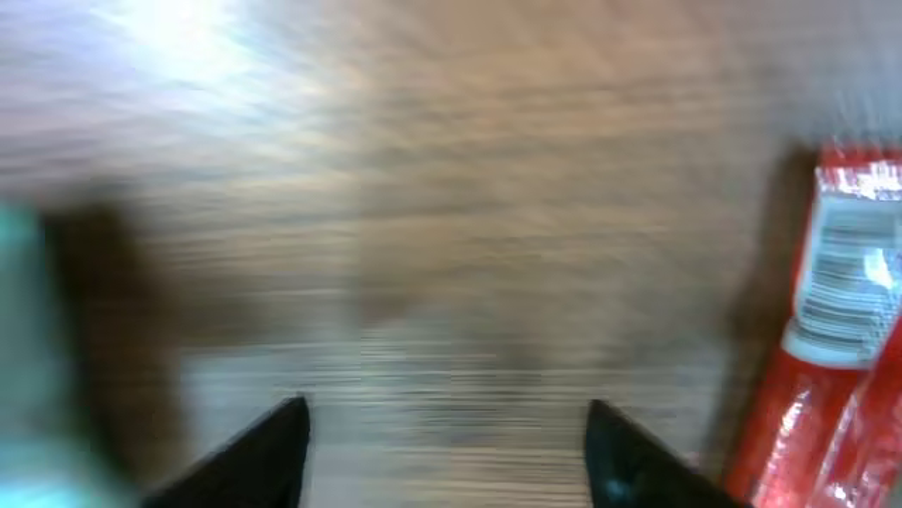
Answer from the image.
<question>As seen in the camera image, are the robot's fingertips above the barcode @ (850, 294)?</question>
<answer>no</answer>
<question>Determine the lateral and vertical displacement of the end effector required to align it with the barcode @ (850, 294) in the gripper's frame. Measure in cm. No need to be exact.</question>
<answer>right 7 cm, up 3 cm</answer>
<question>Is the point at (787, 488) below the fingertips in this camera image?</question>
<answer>yes</answer>
